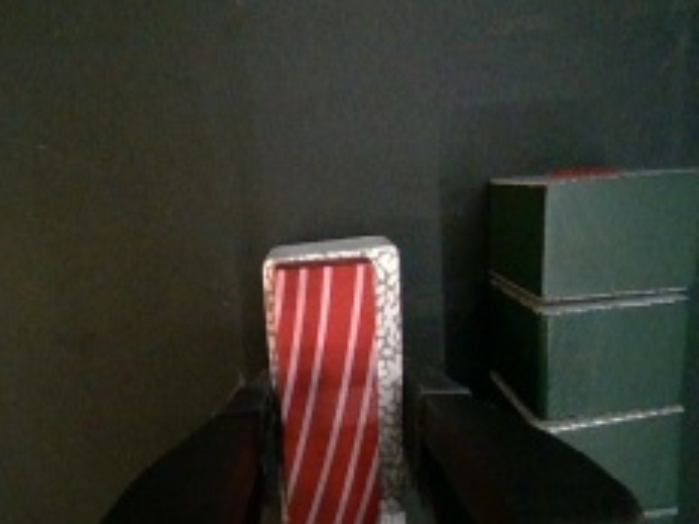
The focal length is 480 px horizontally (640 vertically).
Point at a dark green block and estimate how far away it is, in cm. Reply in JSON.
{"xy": [555, 237], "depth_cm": 11.1}
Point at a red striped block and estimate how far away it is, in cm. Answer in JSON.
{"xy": [325, 313], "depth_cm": 11.7}
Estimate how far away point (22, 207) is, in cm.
13.9
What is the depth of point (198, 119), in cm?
13.7
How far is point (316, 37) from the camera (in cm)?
13.4
